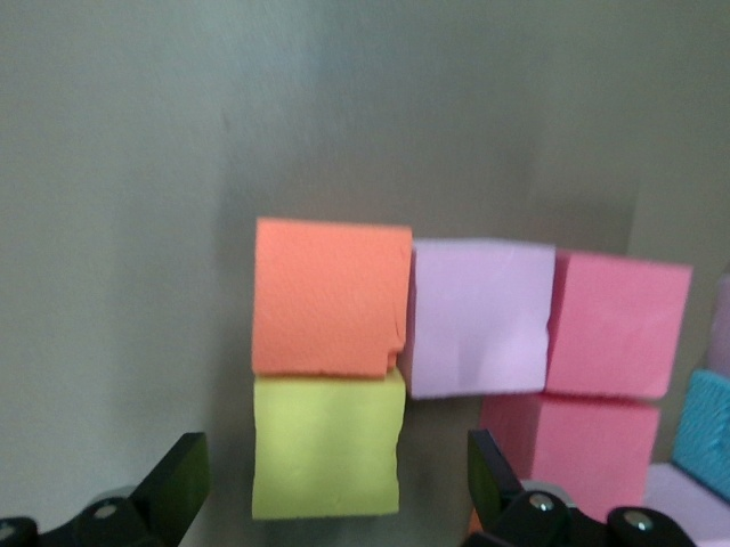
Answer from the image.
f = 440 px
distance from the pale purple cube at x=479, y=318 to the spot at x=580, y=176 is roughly 12.1 centimetres
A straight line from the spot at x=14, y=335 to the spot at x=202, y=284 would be 9.3 centimetres long.
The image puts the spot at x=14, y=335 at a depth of 21.3 centimetres.
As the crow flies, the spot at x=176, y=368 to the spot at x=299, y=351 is 9.4 centimetres.
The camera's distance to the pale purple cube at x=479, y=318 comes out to 17.3 centimetres.
